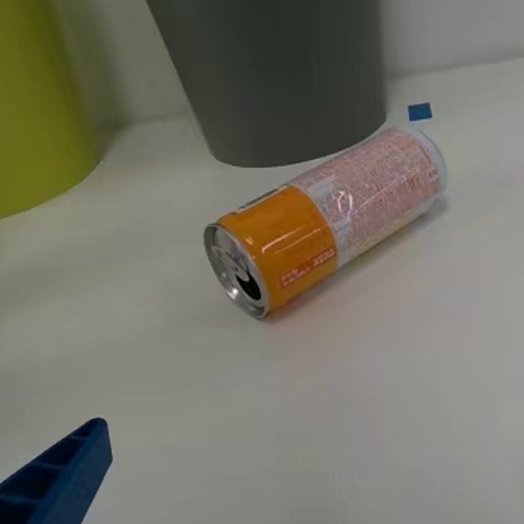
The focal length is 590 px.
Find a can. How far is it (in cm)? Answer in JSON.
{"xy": [329, 215], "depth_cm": 28.9}
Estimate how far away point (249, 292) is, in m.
0.298
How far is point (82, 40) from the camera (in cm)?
57.8
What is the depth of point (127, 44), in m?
0.580
